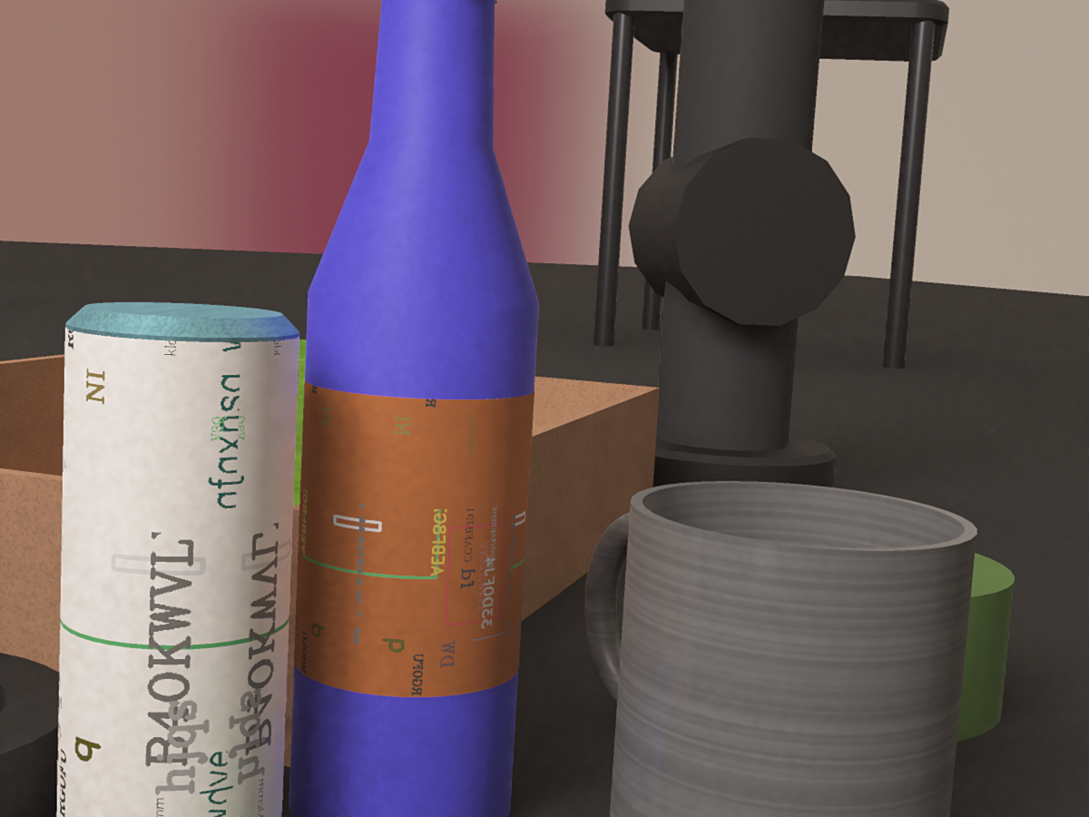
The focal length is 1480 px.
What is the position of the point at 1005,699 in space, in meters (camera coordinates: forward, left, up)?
(0.529, -0.164, -0.104)

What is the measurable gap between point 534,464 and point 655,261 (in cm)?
30.8

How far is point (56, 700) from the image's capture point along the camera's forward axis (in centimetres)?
39.9

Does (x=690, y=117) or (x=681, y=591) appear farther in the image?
(x=690, y=117)

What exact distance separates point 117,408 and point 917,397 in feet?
4.334

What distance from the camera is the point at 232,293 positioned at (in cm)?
265.2

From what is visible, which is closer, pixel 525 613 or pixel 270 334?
pixel 270 334

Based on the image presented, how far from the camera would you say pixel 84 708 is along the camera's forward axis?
1.102 feet

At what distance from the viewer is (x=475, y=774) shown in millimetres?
380

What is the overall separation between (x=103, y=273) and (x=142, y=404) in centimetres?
289.2

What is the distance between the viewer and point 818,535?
424 millimetres

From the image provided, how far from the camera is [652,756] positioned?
366 millimetres

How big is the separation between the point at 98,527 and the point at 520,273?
0.120 meters

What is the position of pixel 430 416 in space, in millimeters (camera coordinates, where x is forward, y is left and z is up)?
(361, 28, -2)

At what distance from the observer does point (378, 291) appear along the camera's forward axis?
1.177 feet

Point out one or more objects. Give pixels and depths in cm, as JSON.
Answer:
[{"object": "mug", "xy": [781, 651], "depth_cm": 34.4}]

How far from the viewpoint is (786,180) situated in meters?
0.822

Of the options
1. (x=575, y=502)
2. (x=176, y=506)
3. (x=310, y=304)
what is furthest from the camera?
(x=575, y=502)
